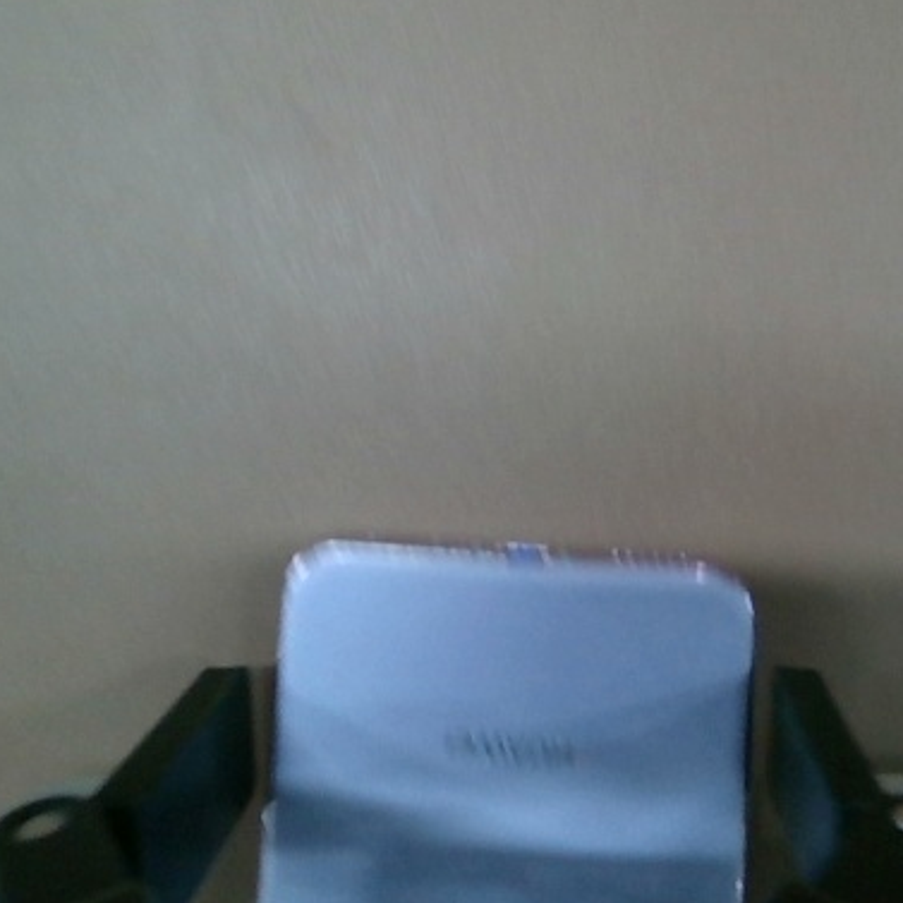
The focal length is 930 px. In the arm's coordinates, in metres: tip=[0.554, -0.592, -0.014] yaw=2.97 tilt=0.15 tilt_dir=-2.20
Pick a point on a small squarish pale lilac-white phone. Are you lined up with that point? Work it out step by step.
Small squarish pale lilac-white phone: at (511, 731)
Spot straight below the gripper: (512, 694)
Gap right in the picture ≈ 0.000 m
Gap up in the picture ≈ 0.004 m
Picture right, in the arm's axes = (cos(yaw), sin(yaw)) = (cos(2.97), sin(2.97)) = (-0.985, 0.171)
Picture up, in the arm's axes = (-sin(yaw), cos(yaw)) = (-0.171, -0.985)
Move = gap right × picture right + gap up × picture up = 0.000 × (-0.985, 0.171) + 0.004 × (-0.171, -0.985) = (-0.001, -0.004) m
Goal = tip + move = (0.554, -0.592) + (-0.001, -0.004) = (0.553, -0.596) m
Length of the move = √((-0.001)² + (-0.004)²) = 0.004 m
Lined up (within 0.02 m)? 0.004 < 0.02, so yes
